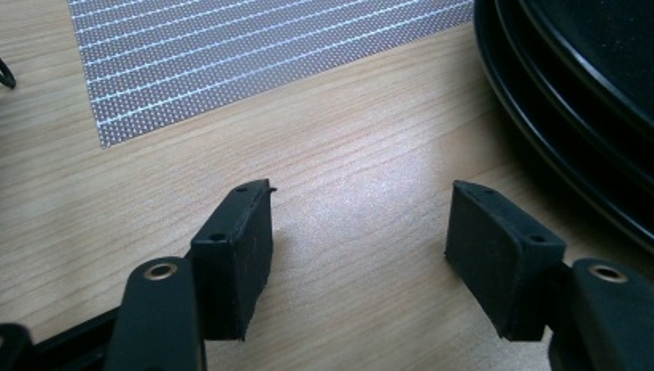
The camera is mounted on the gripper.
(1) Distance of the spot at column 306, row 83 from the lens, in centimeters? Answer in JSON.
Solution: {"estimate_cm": 14.4}
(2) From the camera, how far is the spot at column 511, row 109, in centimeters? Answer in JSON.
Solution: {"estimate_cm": 10.5}
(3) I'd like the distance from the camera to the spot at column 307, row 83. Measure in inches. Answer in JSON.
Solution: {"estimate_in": 5.7}
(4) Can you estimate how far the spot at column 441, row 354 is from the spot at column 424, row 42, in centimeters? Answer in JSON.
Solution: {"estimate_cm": 13.1}
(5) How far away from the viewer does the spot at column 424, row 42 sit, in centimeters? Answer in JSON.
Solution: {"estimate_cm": 15.9}
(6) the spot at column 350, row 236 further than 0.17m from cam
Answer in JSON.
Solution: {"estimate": false}
